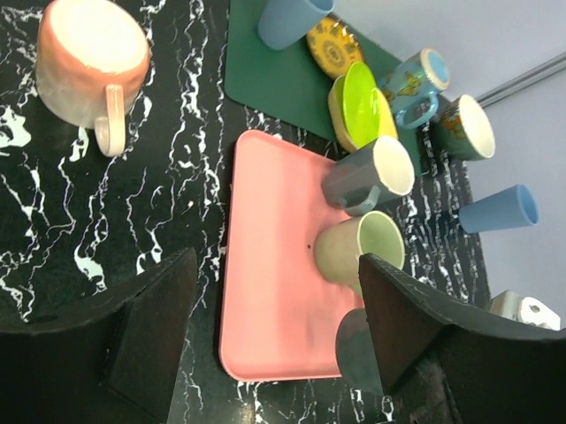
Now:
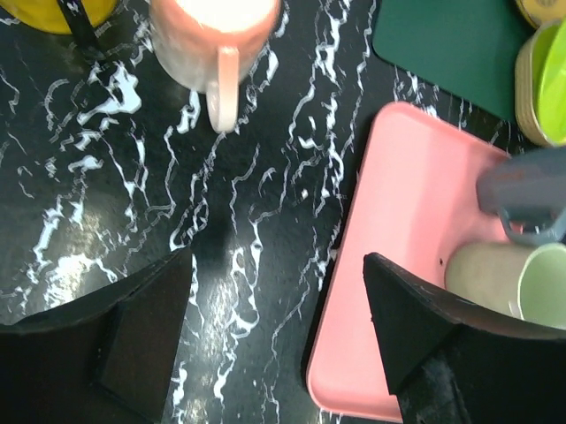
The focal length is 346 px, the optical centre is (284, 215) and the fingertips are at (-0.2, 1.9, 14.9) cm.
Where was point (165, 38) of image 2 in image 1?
[55, 81]
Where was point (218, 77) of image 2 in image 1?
[107, 110]
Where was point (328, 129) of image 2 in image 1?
[201, 153]
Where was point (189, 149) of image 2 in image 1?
[83, 175]
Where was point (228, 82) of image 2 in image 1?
[116, 114]
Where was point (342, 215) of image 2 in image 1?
[224, 218]
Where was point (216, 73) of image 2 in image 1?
[105, 107]
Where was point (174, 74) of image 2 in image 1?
[62, 114]
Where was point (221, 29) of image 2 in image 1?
[107, 70]
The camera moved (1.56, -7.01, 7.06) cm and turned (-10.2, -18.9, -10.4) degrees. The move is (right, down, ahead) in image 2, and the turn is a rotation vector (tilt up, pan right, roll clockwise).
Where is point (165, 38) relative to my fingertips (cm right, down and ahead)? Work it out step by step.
Match in image 1: (55, 81)
Lens distortion: small
Without the rotation = (55, 81) rotated by (10.2, 18.9, 10.4) degrees = (211, 0)
Disparity in x = 211 - 165 = 46 px
Pixels from centre = 211 - 284 = -73 px
Depth = (focal length * move right - pixels from centre * move ahead) / disparity = (346 * 1.56 - (-73) * 7.06) / 46 = (539.76 - (-515.38)) / 46 = 1055.14 / 46 = 22.9 cm
Right of the camera: about -8.0 cm
Down from the camera: about -11.8 cm
Offset = (right, down, depth) - fingertips = (-8.0, -11.8, 22.9) - (-0.2, 1.9, 14.9) = (-7.8, -13.7, 8.0) cm
Would the fingertips close on that exact spot? no
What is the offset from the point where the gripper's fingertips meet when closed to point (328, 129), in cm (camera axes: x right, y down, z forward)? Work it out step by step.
Match in image 1: (201, 153)
Lens distortion: small
Without the rotation = (201, 153) rotated by (10.2, 18.9, 10.4) degrees = (334, 84)
Disparity in y = 84 - 129 = -45 px
Pixels from centre = 84 - 215 = -131 px
Depth = (focal length * move down - pixels from centre * move ahead) / disparity = (346 * (-7.01) - (-131) * 7.06) / (-45) = (-2425.46 - (-924.86)) / (-45) = -1500.6 / (-45) = 33.3 cm
Right of the camera = (x - centre x) * depth / focal length = (328 - 284) * 33.3 / 346 = 4.2 cm
Down from the camera = (y - centre y) * depth / focal length = (129 - 215) * 33.3 / 346 = -8.3 cm
Offset = (right, down, depth) - fingertips = (4.2, -8.3, 33.3) - (-0.2, 1.9, 14.9) = (4.4, -10.2, 18.4) cm
Would the fingertips close on that exact spot? no
